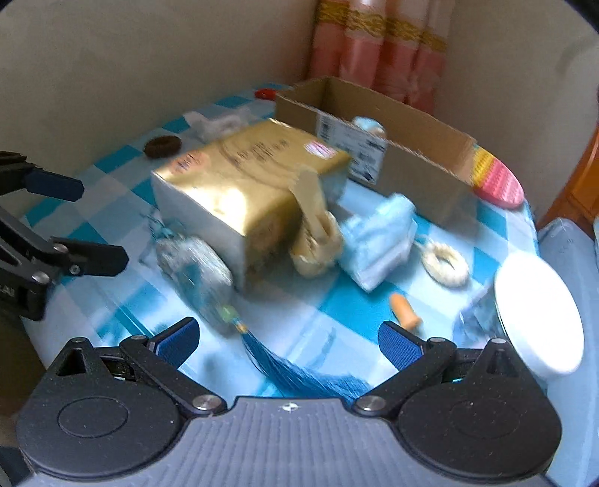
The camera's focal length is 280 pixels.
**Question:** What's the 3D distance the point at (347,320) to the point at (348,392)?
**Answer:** about 2.0 inches

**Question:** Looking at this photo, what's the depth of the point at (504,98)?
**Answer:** about 26.3 inches

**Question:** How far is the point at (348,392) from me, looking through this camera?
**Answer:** about 5.9 inches

